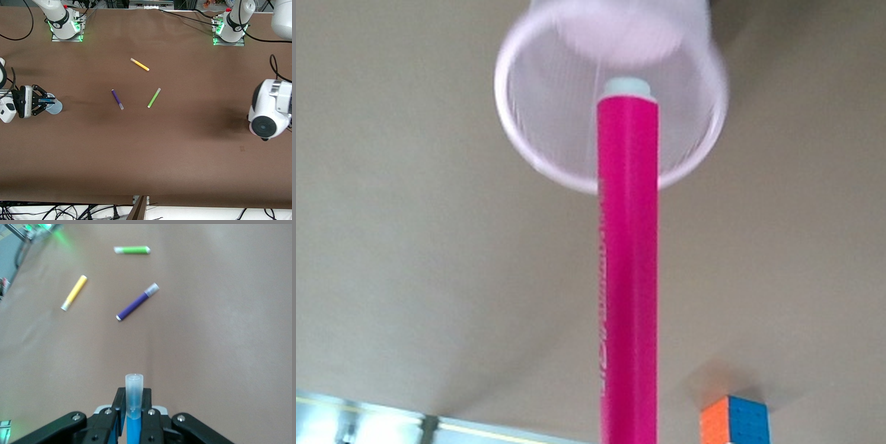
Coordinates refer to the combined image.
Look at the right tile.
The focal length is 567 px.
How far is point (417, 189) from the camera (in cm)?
38.5
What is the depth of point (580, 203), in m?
0.398
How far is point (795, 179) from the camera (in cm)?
37.8
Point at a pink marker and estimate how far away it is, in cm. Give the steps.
Position in the image: (628, 288)
Edges: (604, 339), (656, 339)
Apparent size = 656 - 604 = 52 px
Real size ≈ 1.2 cm
Depth = focal length * real size / apparent size = 567 * 1.2 / 52 = 13.1 cm
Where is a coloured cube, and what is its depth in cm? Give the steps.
Position in the image: (736, 428)
Edges: (700, 431), (770, 431)
Apparent size = 770 - 700 = 70 px
Real size ≈ 8.4 cm
Depth = focal length * real size / apparent size = 567 * 8.4 / 70 = 68.0 cm
